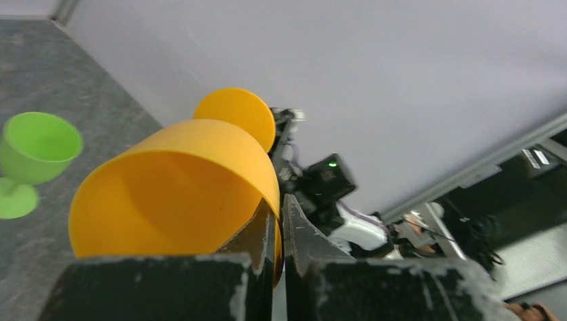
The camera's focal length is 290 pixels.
How far is the surface at (248,141) to the surface at (528,243) in inches? Just the number.
186.0
I want to know how far the surface at (505,65) is from the camera. [inches] Just the number.
25.6
How much farther away does the surface at (427,58) sit than the surface at (24,217) in inches? Just the number.
8.2
In terms of distance to the camera, which is greater: the surface at (248,141) or the surface at (553,253)?
surface at (553,253)
The surface at (51,14) — depth in inches? Just the number.
30.5
please estimate depth for the surface at (528,243)
[inches] Just the number.
141.1
The surface at (553,253) to the surface at (505,65), how far in inches? Just the number.
160.1
